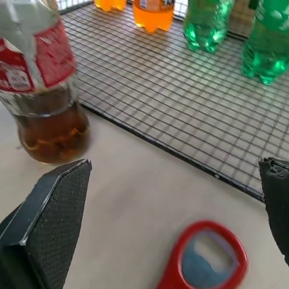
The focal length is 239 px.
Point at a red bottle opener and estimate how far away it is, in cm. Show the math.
Pixel: (206, 265)
Endpoints: (170, 254), (246, 254)
Span in pixels = 246 - 170 = 76 px
True span ≈ 5.1 cm
Distance from the camera = focal length × true span / span in pixels = 239 × 5.1 / 76 = 16.0 cm
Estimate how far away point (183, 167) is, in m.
0.207
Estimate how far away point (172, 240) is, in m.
0.164
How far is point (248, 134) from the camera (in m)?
0.239
